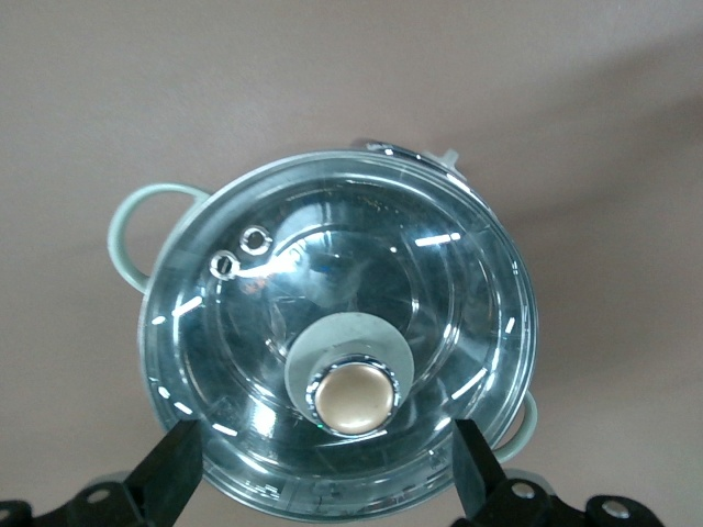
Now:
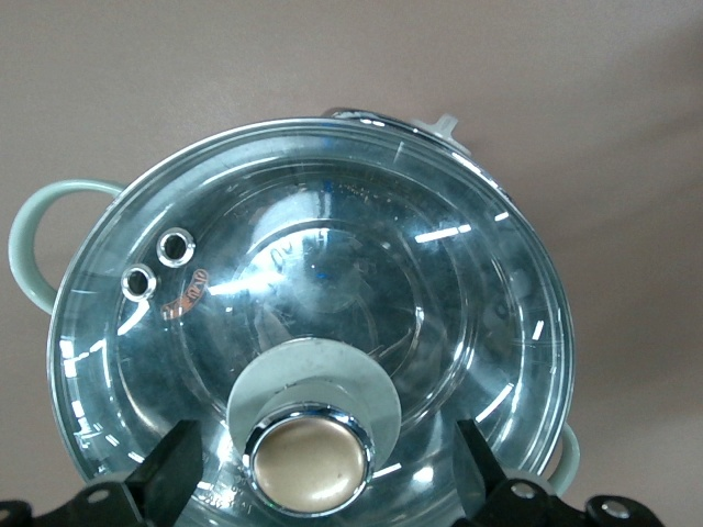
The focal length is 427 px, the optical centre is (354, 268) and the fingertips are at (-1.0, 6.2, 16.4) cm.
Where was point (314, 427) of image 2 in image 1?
[359, 371]
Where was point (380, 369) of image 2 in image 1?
[401, 337]
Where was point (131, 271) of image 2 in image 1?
[220, 256]
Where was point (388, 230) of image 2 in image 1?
[394, 235]
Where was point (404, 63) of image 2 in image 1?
[412, 95]
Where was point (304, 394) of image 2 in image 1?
[352, 349]
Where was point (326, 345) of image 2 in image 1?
[364, 317]
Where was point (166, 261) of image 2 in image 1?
[247, 250]
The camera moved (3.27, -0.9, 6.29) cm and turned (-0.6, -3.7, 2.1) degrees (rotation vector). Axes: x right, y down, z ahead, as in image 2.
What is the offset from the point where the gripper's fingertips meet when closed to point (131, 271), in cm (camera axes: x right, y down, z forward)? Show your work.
In image 1: (220, 256)
Lens distortion: small
Corrected for the turn = (220, 256) rotated by (0.6, 3.7, -2.1) degrees = (249, 256)
Parallax in x = 249 - 131 = 118 px
Pixels from centre = 249 - 354 = -105 px
Depth = (focal length · move right - pixels from centre · move ahead) / parallax = (427 · 3.27 - (-105) · 6.29) / 118 = (1396.29 - (-660.45)) / 118 = 2056.74 / 118 = 17.4 cm
Right of the camera = (x - centre x) · depth / focal length = (131 - 354) · 17.4 / 427 = -9.1 cm
Down from the camera = (y - centre y) · depth / focal length = (271 - 268) · 17.4 / 427 = 0.1 cm
From the fingertips = (right, down, depth) - fingertips = (-9.1, 0.1, 17.4) - (-1.0, 6.2, 16.4) = (-8.1, -6.1, 1.0) cm
Would closing now pinch that exact spot? no
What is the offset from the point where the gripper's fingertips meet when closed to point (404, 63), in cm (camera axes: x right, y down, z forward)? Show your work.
In image 1: (412, 95)
Lens distortion: small
Corrected for the turn = (412, 95) rotated by (0.6, 3.7, -2.1) degrees = (434, 85)
Parallax in x = 434 - 404 = 30 px
Pixels from centre = 434 - 354 = 80 px
Depth = (focal length · move right - pixels from centre · move ahead) / parallax = (427 · 3.27 - 80 · 6.29) / 30 = (1396.29 - 503.2) / 30 = 893.09 / 30 = 29.8 cm
Right of the camera = (x - centre x) · depth / focal length = (404 - 354) · 29.8 / 427 = 3.5 cm
Down from the camera = (y - centre y) · depth / focal length = (63 - 268) · 29.8 / 427 = -14.3 cm
From the fingertips = (right, down, depth) - fingertips = (3.5, -14.3, 29.8) - (-1.0, 6.2, 16.4) = (4.5, -20.5, 13.4) cm
Would closing now pinch that exact spot? no
